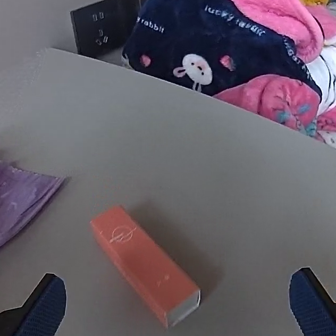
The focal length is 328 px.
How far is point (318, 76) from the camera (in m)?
0.480
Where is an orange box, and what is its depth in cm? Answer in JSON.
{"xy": [145, 263], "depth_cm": 14.5}
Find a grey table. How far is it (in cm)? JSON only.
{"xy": [230, 162], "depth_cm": 21.4}
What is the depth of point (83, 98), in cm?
28.2
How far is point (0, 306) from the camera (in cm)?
14.7
